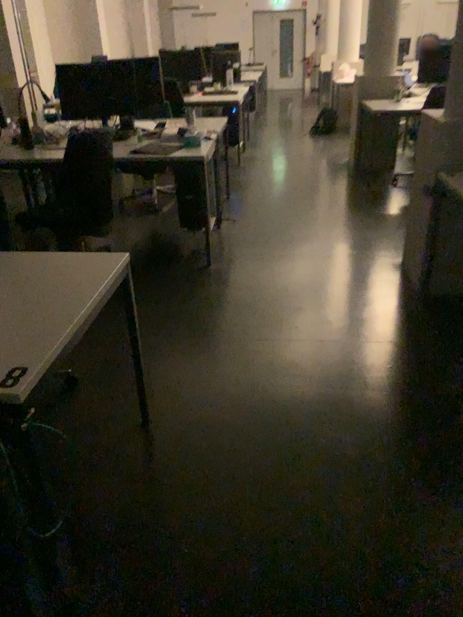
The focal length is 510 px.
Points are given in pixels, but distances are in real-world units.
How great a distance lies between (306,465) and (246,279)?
63.2 inches

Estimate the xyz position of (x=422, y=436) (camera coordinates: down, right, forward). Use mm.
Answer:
(512, 729, 1959)

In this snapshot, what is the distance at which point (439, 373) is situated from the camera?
2.31m

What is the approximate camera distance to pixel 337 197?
4730 mm

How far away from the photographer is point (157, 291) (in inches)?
124

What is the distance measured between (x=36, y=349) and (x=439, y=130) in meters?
2.37

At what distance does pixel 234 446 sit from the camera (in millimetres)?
1948

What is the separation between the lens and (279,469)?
6.02ft

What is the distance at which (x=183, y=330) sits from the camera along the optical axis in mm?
2740

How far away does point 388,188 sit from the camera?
188 inches

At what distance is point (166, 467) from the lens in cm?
187

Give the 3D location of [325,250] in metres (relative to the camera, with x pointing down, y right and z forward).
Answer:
(-0.36, 0.67, 3.64)

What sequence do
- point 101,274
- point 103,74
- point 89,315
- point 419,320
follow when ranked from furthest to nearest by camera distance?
point 103,74, point 419,320, point 101,274, point 89,315

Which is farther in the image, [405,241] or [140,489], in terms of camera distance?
[405,241]

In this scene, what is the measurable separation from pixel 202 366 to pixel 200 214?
1469 mm

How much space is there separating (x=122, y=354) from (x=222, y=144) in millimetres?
2048

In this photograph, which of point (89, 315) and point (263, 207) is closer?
point (89, 315)

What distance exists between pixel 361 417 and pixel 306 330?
71 centimetres

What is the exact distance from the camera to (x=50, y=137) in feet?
12.4

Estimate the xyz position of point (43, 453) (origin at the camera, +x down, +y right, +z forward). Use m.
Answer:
(0.35, -0.43, 1.18)

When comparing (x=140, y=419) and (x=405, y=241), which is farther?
(x=405, y=241)

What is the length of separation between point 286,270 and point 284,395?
132 cm

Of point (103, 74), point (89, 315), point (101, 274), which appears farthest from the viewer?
point (103, 74)
